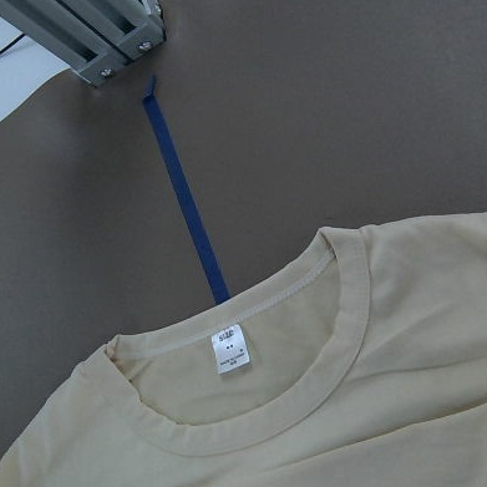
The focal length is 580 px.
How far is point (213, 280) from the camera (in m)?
0.356
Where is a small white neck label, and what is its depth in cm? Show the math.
Position in the image: (228, 341)
Opposite edges: (223, 330), (235, 367)
Size in the image = √((235 - 223)² + (367 - 330)²) = 39 px
Real size ≈ 2.4 cm
Distance = focal length × real size / size in the image = 580 × 2.4 / 39 = 35.7 cm
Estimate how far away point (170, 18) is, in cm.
39.6
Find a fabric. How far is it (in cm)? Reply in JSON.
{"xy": [414, 420], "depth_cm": 29.3}
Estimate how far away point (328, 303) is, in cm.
32.1
